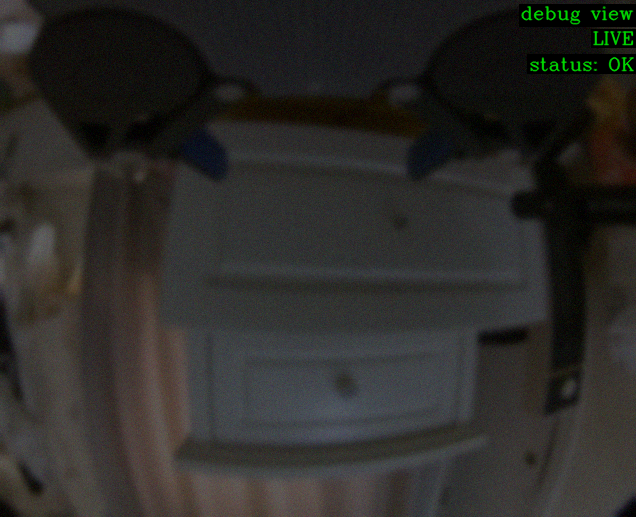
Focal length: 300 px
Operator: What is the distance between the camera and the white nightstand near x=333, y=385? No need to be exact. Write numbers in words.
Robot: Thirty-nine centimetres
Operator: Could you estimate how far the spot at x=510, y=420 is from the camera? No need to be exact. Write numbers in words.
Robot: Sixty-two centimetres
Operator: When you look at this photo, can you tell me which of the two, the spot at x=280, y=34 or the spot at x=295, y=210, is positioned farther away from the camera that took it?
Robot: The spot at x=295, y=210
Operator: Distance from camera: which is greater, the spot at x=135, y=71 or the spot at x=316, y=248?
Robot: The spot at x=316, y=248
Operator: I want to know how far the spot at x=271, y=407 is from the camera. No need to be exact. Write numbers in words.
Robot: Thirty-seven centimetres
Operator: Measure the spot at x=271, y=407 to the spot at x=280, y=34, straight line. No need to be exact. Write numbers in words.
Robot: Forty-three centimetres
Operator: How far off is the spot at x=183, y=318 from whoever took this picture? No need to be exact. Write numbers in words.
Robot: Twenty-one centimetres
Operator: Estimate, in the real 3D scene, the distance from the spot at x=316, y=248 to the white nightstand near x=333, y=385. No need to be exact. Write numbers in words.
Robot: Twenty-five centimetres
